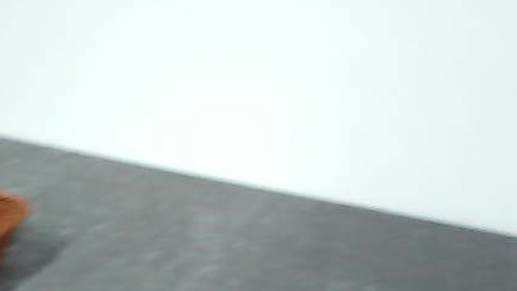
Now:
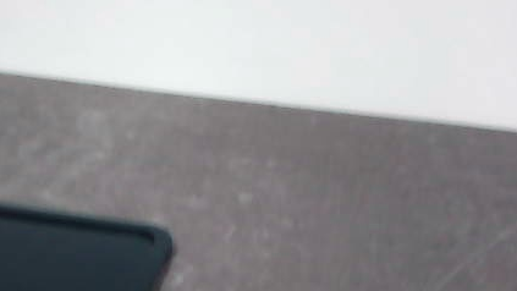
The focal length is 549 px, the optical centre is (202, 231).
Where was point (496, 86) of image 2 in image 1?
out of view
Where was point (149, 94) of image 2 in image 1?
[259, 193]
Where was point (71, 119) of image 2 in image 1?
[186, 222]
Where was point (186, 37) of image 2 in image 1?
[298, 145]
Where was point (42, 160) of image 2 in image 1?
[158, 273]
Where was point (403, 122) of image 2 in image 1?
[516, 241]
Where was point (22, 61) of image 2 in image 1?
[147, 155]
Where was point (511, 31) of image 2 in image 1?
out of view
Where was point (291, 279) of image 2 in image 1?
out of view
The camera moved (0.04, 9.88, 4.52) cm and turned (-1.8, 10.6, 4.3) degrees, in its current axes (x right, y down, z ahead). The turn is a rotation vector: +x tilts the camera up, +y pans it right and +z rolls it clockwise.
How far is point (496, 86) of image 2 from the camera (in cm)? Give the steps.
In image 1: out of view, so can't triangulate
Estimated depth ~ 63.9 cm
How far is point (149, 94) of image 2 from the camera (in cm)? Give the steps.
In image 1: (259, 193)
Lens distortion: small
With the camera's turn undone = (259, 193) rotated by (1.8, -10.6, -4.3) degrees = (154, 175)
Disparity in y = 175 - 94 = 81 px
Pixels from centre = 175 - 231 = -56 px
Depth = (focal length * move down - pixels from centre * move ahead) / disparity = (549 * 9.88 - (-56) * 4.52) / 81 = (5424.12 - (-253.12)) / 81 = 5677.24 / 81 = 70.1 cm
